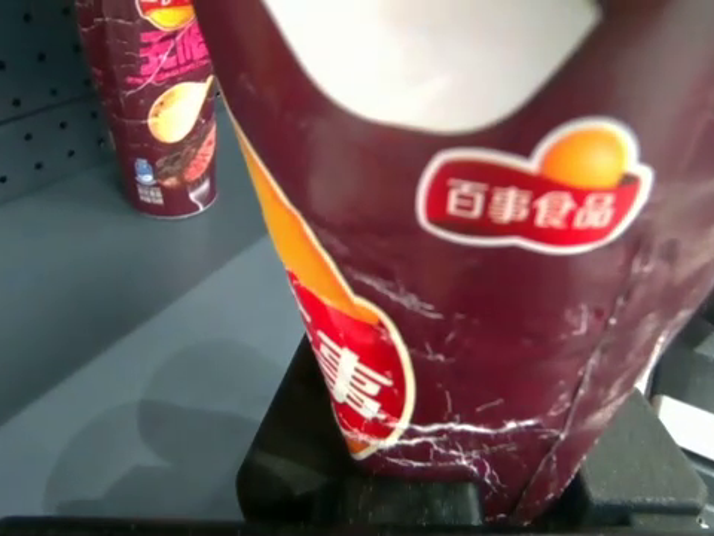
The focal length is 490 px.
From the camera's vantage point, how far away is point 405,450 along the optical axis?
6.2 centimetres

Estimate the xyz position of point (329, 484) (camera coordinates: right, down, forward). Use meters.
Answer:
(-0.004, 0.031, 0.070)

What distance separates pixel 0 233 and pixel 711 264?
0.400 metres

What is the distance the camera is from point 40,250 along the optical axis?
337mm

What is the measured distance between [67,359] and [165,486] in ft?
0.312

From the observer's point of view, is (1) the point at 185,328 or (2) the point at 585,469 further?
(1) the point at 185,328

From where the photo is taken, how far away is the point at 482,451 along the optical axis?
6.1 cm

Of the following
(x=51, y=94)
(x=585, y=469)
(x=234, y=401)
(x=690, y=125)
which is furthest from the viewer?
(x=51, y=94)

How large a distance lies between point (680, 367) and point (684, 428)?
0.250ft

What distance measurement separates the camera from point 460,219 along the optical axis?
4.0 centimetres

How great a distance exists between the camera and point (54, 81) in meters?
0.350

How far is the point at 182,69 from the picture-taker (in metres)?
0.316

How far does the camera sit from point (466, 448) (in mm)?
60

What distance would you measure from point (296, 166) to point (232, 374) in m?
0.271

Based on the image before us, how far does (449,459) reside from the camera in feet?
0.204

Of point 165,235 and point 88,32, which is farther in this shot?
point 165,235

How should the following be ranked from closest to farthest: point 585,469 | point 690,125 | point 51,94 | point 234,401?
point 690,125 < point 585,469 < point 234,401 < point 51,94

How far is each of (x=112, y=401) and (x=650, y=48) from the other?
0.295 meters

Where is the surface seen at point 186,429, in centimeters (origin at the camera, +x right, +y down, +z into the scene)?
(-8.9, 8.5, 26.7)

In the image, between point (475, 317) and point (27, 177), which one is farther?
point (27, 177)

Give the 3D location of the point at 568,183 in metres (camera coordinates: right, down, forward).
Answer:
(0.016, -0.006, 0.036)

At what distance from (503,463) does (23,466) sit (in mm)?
258

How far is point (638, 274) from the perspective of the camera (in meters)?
0.042
